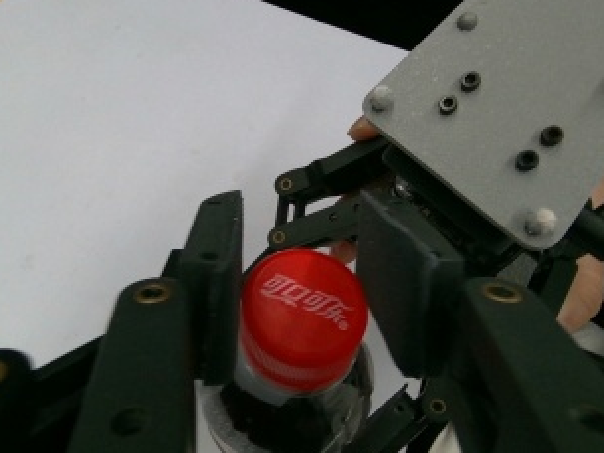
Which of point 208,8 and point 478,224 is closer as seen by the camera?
point 478,224

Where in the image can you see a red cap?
[302, 317]

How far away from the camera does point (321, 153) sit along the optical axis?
0.382 m

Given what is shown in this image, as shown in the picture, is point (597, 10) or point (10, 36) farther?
point (10, 36)

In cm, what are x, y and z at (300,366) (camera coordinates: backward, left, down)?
(-9.4, 0.1, 3.1)

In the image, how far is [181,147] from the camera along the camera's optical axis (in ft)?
1.161

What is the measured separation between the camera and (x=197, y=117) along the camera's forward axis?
14.73 inches

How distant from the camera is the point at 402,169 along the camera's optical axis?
14.5 centimetres

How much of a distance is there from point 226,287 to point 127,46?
1.321ft

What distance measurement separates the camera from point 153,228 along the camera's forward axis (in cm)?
31.2

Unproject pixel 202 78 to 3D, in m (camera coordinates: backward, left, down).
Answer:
(-0.401, 0.094, -0.141)

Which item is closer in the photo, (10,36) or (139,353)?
(139,353)

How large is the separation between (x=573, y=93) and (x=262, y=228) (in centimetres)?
23.4

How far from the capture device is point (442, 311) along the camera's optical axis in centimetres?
8.4

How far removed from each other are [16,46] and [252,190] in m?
0.262

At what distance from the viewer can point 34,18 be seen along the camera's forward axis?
0.396 metres

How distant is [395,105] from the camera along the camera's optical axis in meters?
0.133
